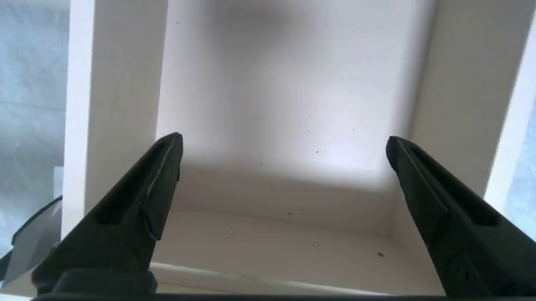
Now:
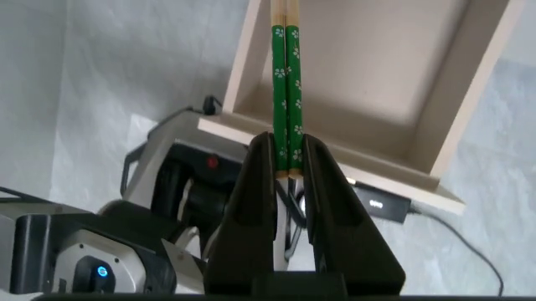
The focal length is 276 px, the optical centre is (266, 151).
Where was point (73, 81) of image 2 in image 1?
out of view
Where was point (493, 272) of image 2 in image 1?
out of view
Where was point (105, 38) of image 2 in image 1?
out of view
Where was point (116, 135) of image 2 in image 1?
out of view
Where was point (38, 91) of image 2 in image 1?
out of view
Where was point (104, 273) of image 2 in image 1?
out of view
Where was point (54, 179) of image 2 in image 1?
out of view
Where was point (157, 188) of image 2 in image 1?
out of view
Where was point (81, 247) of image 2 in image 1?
out of view
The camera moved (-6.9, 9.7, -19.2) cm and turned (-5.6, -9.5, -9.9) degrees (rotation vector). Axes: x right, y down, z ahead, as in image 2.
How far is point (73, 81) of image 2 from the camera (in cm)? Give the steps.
Match in image 1: out of view, so can't triangulate
Depth by eye: about 110.0 cm
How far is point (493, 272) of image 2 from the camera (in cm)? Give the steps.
Match in image 1: out of view, so can't triangulate
Depth by eye: about 83.9 cm
